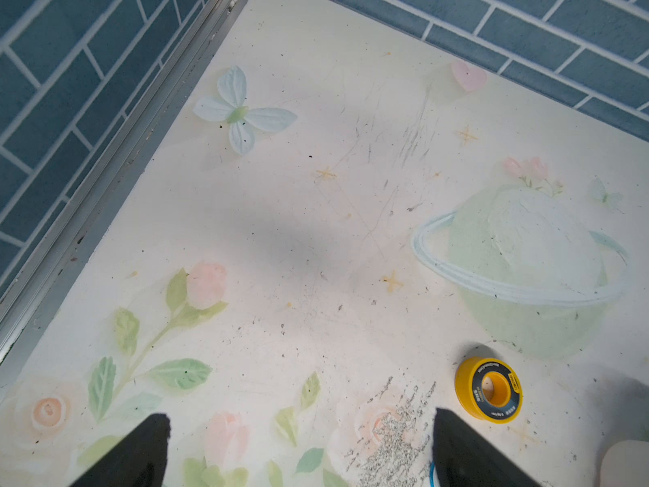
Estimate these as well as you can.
Is the black-faced yellow spool at a distance of less than 40 cm from the tips of the gripper fingers? -> Yep.
